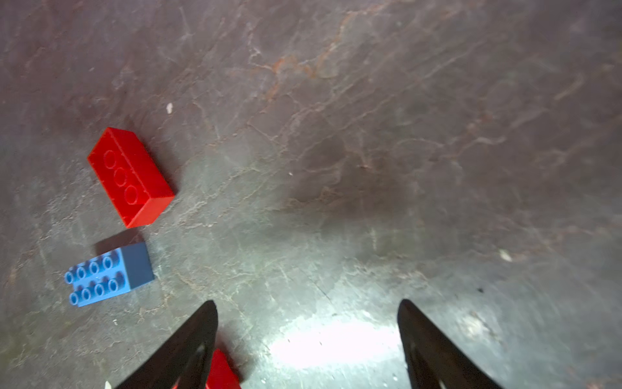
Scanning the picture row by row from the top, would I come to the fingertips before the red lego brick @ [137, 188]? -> nope
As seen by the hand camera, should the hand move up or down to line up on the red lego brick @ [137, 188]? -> up
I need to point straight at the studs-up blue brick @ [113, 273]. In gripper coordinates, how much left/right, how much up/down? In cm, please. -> 14.9 left / 3.9 down
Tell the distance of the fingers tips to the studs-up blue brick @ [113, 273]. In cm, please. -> 16.4
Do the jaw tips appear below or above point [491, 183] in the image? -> below
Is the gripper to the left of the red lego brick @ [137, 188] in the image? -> nope
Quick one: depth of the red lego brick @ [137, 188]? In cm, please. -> 15.4
